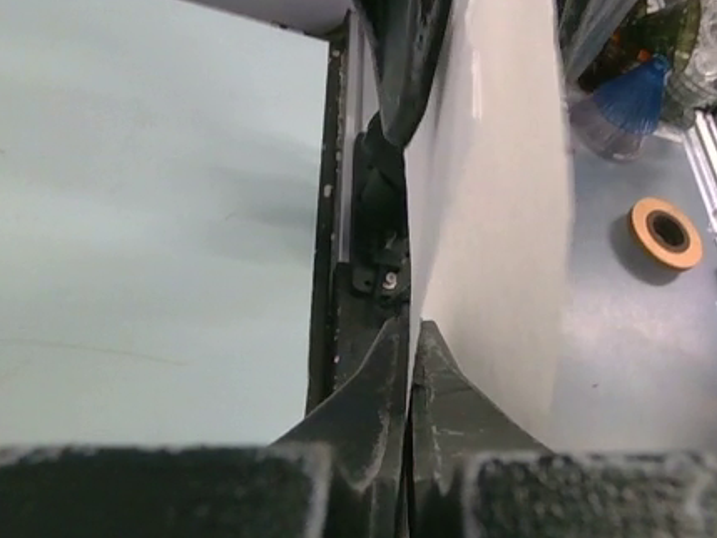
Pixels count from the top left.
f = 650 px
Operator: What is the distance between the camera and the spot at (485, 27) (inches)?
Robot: 5.0
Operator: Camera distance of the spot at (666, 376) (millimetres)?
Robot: 657
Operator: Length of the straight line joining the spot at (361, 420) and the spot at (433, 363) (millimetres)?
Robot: 27
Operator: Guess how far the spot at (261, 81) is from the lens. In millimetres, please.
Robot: 710
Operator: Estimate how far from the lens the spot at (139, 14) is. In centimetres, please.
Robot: 70.6
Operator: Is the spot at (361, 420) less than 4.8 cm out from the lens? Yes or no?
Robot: No.
